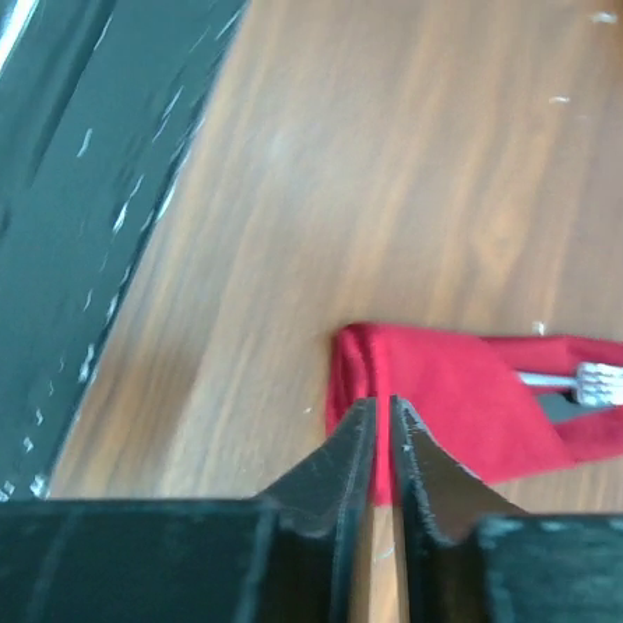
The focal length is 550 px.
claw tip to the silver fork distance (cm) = 25
